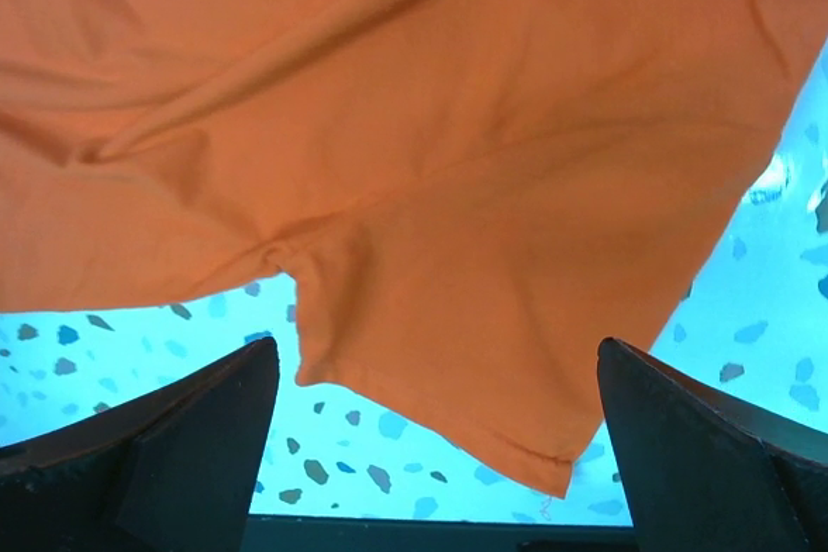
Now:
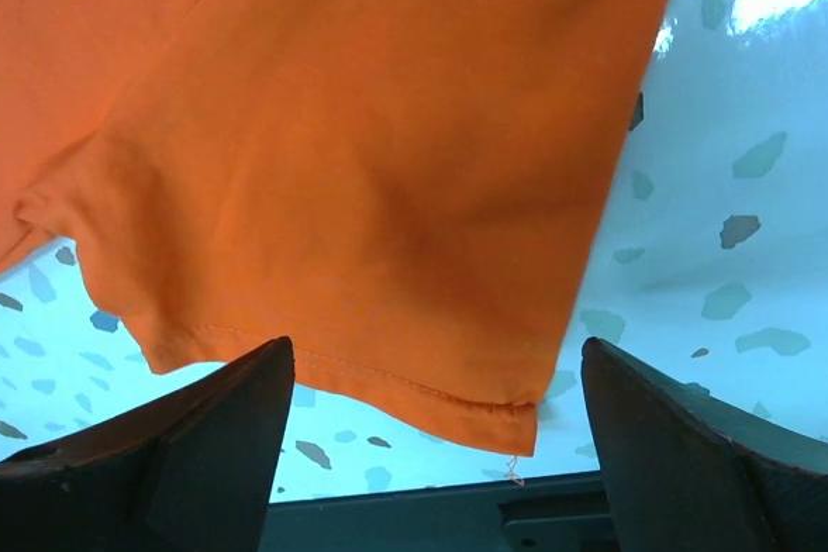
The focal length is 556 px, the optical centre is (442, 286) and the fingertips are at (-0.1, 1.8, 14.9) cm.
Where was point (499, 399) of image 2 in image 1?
[550, 452]
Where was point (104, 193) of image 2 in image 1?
[336, 256]
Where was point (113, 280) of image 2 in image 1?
[316, 314]
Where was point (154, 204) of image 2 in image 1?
[362, 269]
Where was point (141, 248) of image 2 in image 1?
[343, 295]
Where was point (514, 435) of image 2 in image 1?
[554, 481]
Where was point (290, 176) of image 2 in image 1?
[458, 273]
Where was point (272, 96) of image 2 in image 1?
[468, 225]
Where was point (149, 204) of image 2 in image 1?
[359, 268]
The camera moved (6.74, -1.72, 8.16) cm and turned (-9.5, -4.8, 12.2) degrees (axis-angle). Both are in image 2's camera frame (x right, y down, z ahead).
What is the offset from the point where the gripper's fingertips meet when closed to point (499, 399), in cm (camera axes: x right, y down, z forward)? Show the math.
Match in image 1: (550, 452)
Lens distortion: small
With the camera's turn undone = (550, 452) rotated by (9.5, 4.8, -12.2) degrees = (618, 328)
Shift in x = 618 − 499 = 119 px
Pixels from centre = 618 − 442 = 176 px
Depth = (focal length × move right − pixels from centre × move ahead) / shift = (556 × 6.74 − 176 × 8.16) / 119 = (3747.44 − 1436.16) / 119 = 2311.28 / 119 = 19.4 cm
Right of the camera = (x − centre x) × depth / focal length = (499 − 442) × 19.4 / 556 = 2.0 cm
Down from the camera = (y − centre y) × depth / focal length = (399 − 286) × 19.4 / 556 = 3.9 cm
Offset = (right, down, depth) − fingertips = (2.0, 3.9, 19.4) − (-0.1, 1.8, 14.9) = (2.1, 2.1, 4.5) cm
Between the fingers? no
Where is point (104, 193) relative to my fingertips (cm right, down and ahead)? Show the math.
Match in image 1: (336, 256)
Lens distortion: small
With the camera's turn undone = (336, 256) rotated by (9.5, 4.8, -12.2) degrees = (368, 182)
Shift in x = 368 − 104 = 264 px
Pixels from centre = 368 − 442 = -74 px
Depth = (focal length × move right − pixels from centre × move ahead) / shift = (556 × 6.74 − (-74) × 8.16) / 264 = (3747.44 − (-603.84)) / 264 = 4351.28 / 264 = 16.5 cm
Right of the camera = (x − centre x) × depth / focal length = (104 − 442) × 16.5 / 556 = -10.0 cm
Down from the camera = (y − centre y) × depth / focal length = (193 − 286) × 16.5 / 556 = -2.8 cm
Offset = (right, down, depth) − fingertips = (-10.0, -2.8, 16.5) − (-0.1, 1.8, 14.9) = (-9.9, -4.6, 1.6) cm
Between the fingers? no
